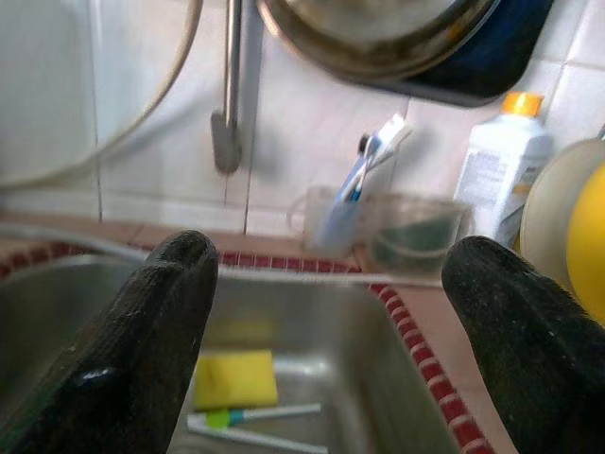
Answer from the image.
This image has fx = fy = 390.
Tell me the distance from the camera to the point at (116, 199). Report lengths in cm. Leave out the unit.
48.7

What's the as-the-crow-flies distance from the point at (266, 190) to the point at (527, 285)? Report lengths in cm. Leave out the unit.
44.2

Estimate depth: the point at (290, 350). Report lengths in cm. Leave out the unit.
48.0

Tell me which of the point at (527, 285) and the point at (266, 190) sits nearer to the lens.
point at (527, 285)

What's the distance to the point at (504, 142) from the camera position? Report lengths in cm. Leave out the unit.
42.4

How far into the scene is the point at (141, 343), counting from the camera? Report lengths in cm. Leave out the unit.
6.1

